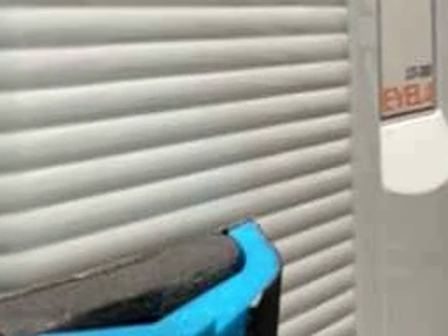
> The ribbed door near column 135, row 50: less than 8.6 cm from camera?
No
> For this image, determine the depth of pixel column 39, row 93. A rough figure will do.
14 cm
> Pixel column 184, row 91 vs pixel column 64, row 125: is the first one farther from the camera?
Yes
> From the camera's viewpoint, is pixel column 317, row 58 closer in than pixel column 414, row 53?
Yes
